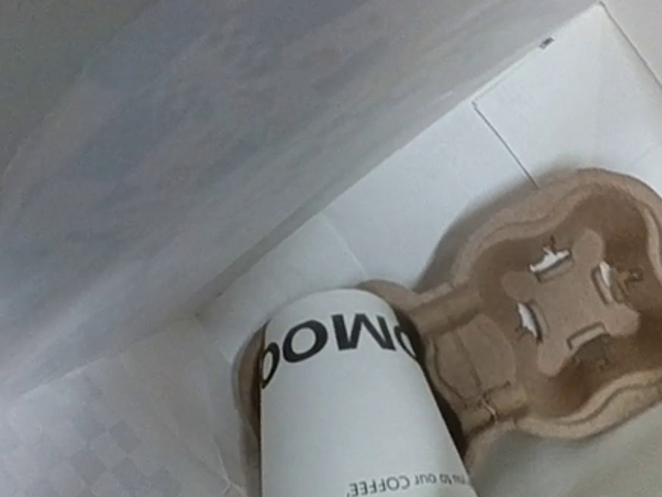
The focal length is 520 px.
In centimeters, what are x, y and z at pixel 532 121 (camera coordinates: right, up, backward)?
(9.8, 6.3, -23.8)

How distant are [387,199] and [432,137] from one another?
37 mm

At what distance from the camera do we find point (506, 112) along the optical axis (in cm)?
23.8

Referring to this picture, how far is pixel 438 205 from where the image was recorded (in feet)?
0.806

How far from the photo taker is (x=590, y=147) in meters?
0.235

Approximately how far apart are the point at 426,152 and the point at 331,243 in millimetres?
64

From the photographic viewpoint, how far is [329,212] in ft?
0.840

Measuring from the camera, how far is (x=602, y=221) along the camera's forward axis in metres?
0.204

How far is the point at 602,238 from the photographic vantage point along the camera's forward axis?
8.01 inches

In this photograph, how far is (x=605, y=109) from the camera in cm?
23.3

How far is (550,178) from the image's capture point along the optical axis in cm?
23.6

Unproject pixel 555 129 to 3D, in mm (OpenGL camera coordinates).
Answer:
(110, 60, -236)

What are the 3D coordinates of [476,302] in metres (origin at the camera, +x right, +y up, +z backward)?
(0.061, -0.023, -0.213)

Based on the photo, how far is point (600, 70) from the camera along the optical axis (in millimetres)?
232
